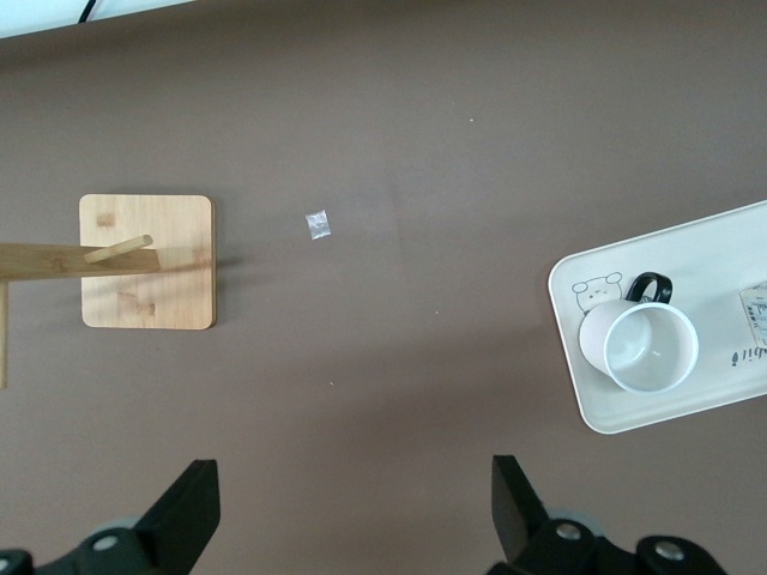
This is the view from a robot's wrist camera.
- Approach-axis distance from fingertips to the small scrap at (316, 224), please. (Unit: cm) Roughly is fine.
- About 40cm along the axis.
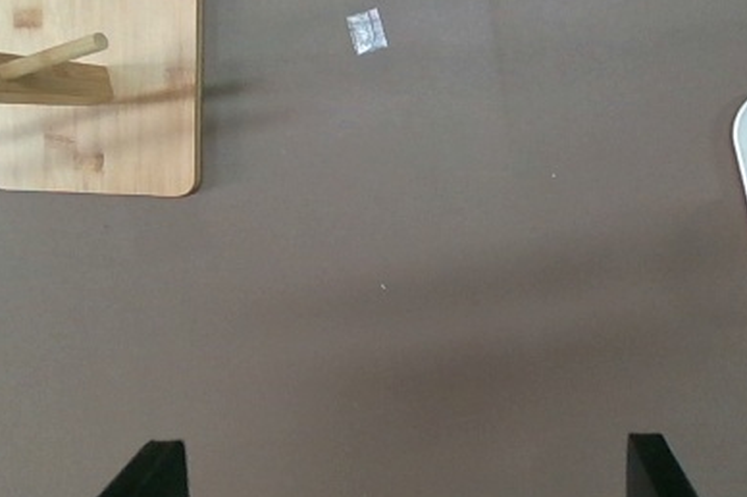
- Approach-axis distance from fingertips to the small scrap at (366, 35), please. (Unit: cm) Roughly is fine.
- About 40cm along the axis.
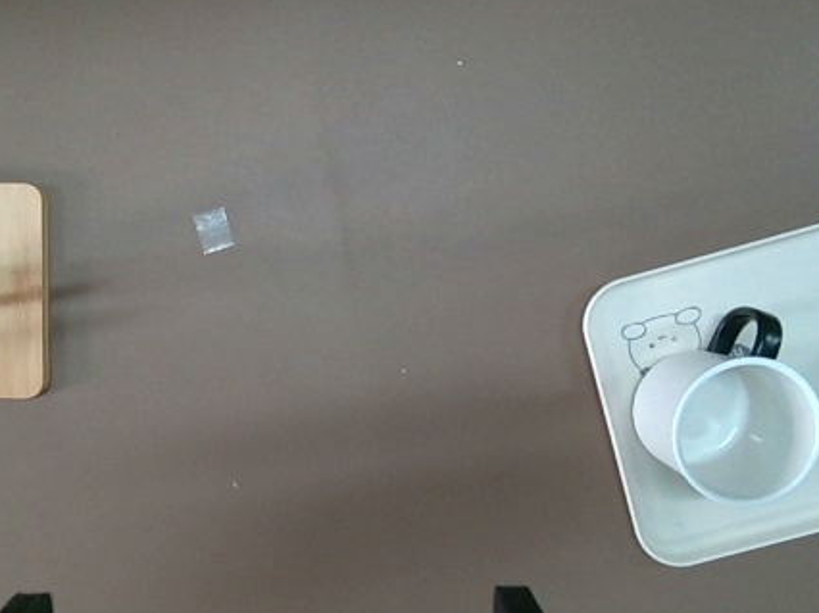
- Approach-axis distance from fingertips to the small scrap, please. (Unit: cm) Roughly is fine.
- About 40cm along the axis.
